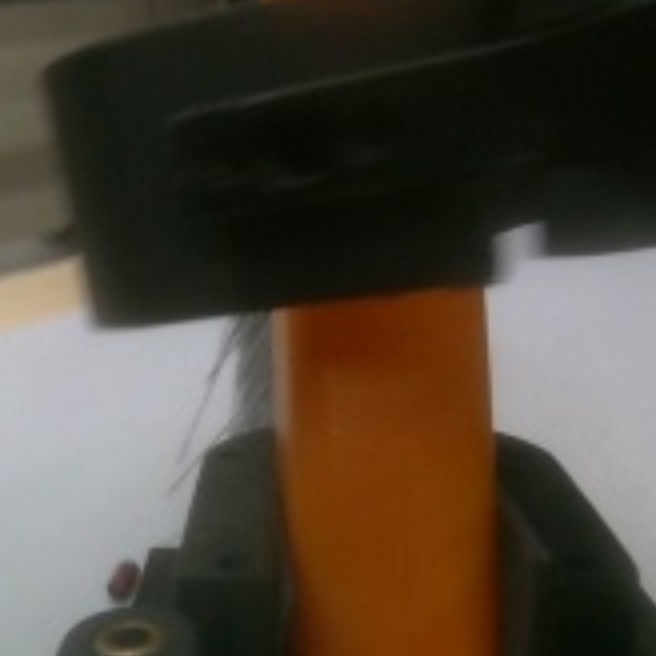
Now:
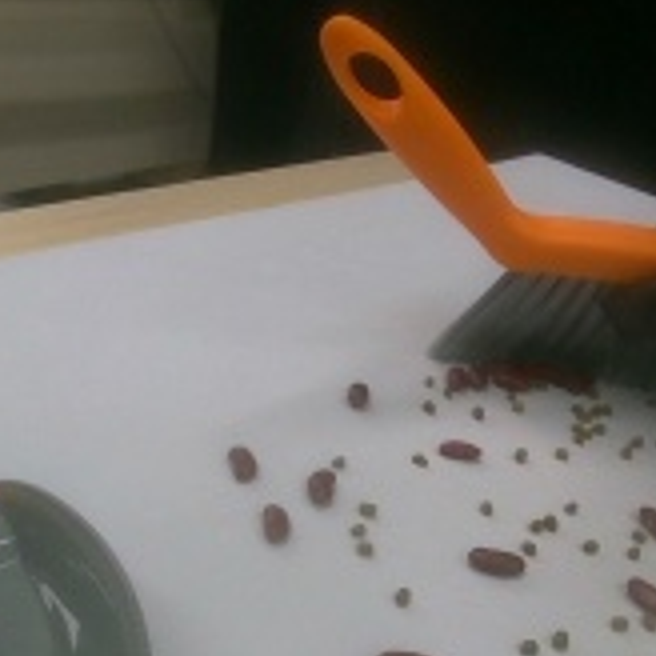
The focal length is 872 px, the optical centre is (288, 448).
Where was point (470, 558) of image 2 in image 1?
out of view
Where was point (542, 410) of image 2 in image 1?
hidden
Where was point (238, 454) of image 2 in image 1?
out of view
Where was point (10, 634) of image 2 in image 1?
out of view
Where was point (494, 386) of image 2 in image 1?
hidden
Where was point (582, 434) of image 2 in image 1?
hidden
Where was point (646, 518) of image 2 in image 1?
out of view
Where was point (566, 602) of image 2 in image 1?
out of view
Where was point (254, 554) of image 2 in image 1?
out of view
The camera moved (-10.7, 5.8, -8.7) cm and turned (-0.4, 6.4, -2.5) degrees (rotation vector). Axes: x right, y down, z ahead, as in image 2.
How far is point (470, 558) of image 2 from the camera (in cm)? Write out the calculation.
Same point in image 1: out of view, so can't triangulate
Estimated depth ≈ 27.1 cm
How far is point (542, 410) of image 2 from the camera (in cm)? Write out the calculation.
Same point in image 1: hidden, so can't triangulate
Estimated depth ≈ 35.6 cm
